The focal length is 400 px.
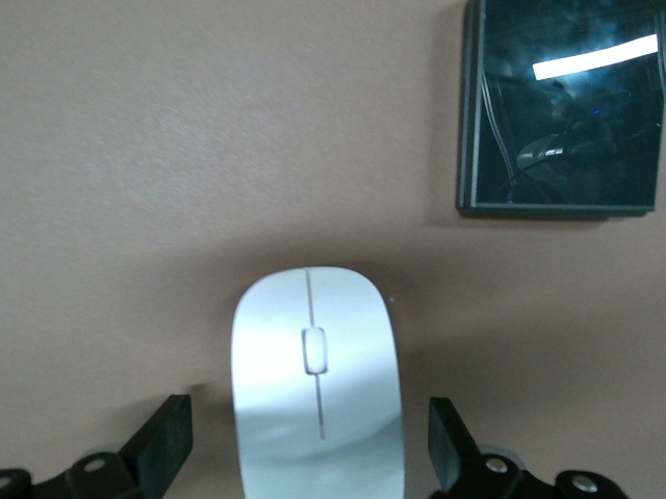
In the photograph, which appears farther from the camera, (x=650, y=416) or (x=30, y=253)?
(x=650, y=416)

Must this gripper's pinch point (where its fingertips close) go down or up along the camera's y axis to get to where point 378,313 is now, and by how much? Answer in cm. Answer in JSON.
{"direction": "up", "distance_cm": 4.1}

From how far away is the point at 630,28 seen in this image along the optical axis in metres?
0.144

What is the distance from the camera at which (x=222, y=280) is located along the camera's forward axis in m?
0.153

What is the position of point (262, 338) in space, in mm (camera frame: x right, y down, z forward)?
(-24, 28, 134)

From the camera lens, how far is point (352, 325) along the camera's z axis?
0.455 ft

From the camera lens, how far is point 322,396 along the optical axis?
13.3 centimetres

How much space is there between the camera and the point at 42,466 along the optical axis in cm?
15.3

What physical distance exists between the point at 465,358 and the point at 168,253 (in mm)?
125

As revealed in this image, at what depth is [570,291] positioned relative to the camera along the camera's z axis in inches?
6.62

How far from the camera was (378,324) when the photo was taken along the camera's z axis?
141 millimetres

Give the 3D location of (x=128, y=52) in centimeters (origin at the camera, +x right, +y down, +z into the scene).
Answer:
(-7.4, -7.1, 14.1)

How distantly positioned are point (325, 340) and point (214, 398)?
0.057 metres

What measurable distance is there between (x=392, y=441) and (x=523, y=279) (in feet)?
0.276

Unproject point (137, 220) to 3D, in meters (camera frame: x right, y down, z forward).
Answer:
(-0.073, -0.012, 0.148)

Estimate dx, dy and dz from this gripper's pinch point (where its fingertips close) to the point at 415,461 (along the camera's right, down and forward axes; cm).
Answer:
(4.4, 2.5, 0.4)

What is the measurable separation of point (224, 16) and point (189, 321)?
11.3 cm

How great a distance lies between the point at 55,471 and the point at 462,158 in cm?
19.7

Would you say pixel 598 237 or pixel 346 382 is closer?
pixel 346 382

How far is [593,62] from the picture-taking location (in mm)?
145

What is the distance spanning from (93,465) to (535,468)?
6.74 inches

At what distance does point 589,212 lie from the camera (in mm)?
153

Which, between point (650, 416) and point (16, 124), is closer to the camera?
point (16, 124)

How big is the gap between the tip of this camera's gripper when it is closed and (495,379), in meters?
0.078

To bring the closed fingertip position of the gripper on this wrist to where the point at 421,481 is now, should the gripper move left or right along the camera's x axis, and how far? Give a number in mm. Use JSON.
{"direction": "right", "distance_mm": 47}
